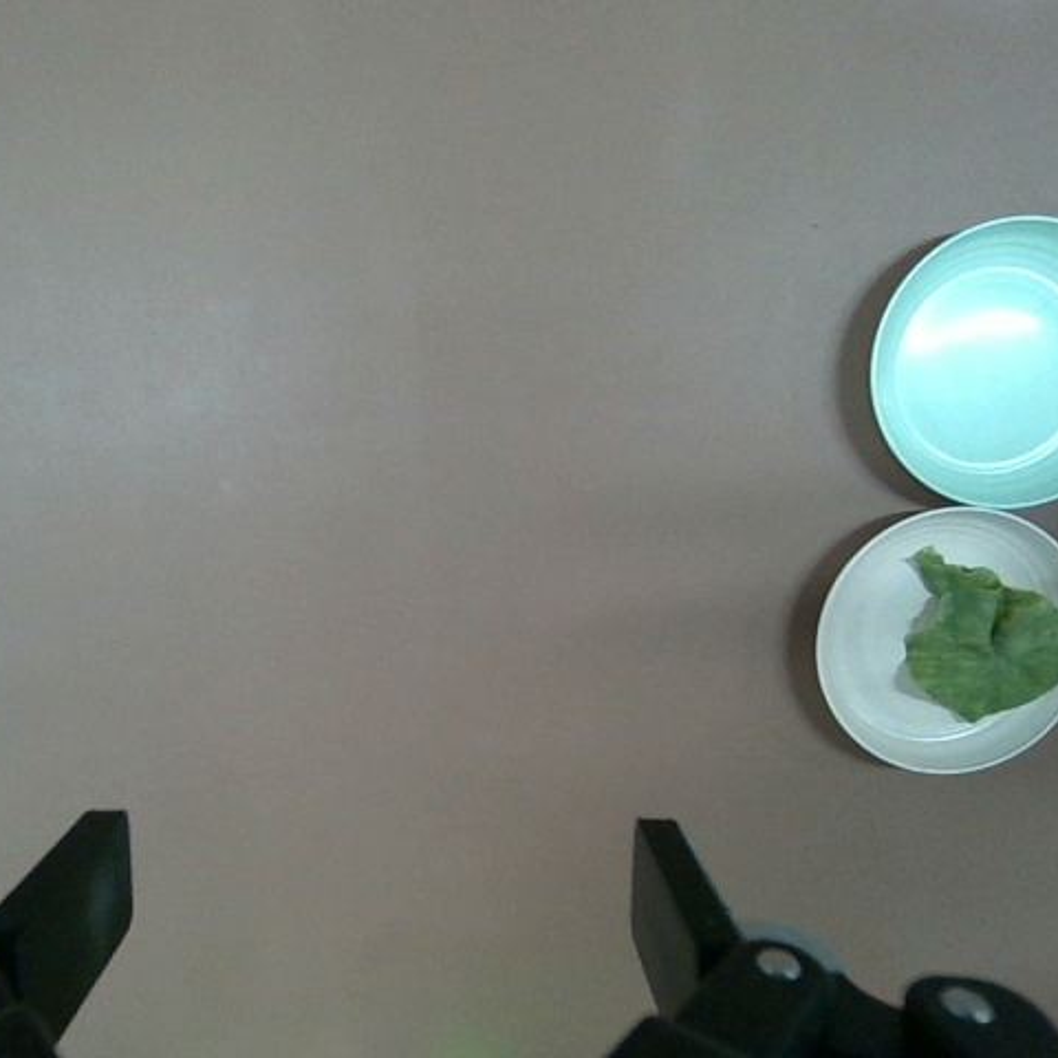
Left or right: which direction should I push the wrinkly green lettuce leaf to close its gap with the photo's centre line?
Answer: left
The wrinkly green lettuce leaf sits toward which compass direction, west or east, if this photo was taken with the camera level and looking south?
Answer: west
